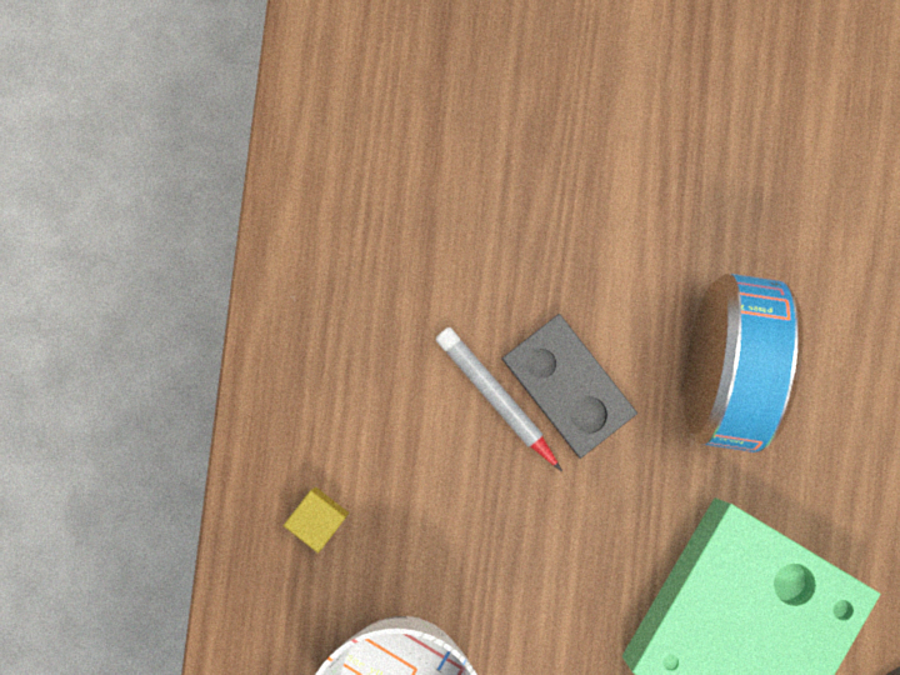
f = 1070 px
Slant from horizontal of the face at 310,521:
0 deg
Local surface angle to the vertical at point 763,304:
52 deg
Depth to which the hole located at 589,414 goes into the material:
7 millimeters
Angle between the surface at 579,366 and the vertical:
90 deg
